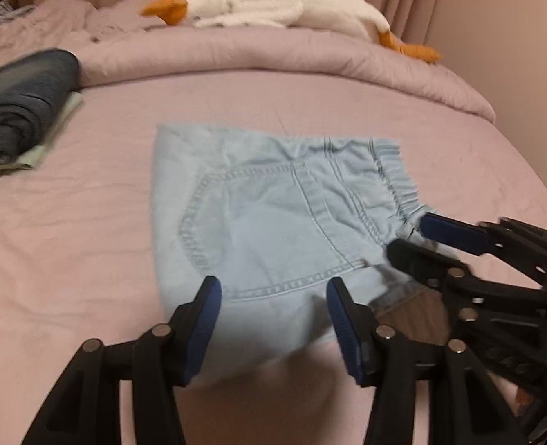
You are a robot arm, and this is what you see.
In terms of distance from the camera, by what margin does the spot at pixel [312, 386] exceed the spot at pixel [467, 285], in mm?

35

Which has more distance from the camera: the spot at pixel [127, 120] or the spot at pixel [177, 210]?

spot at pixel [127, 120]

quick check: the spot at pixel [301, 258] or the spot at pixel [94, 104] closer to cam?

spot at pixel [301, 258]

